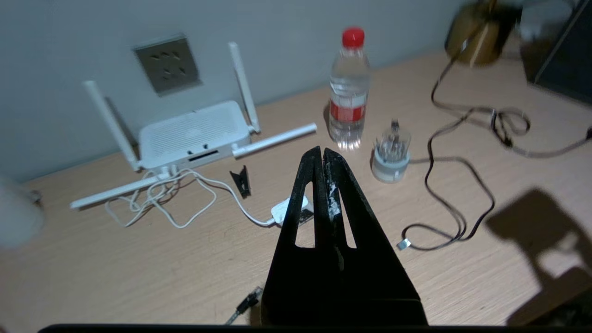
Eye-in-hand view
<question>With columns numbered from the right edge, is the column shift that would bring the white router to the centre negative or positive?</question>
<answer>negative</answer>
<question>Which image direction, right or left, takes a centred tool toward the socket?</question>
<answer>left</answer>
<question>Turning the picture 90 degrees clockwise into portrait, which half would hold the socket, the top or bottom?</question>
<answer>top</answer>
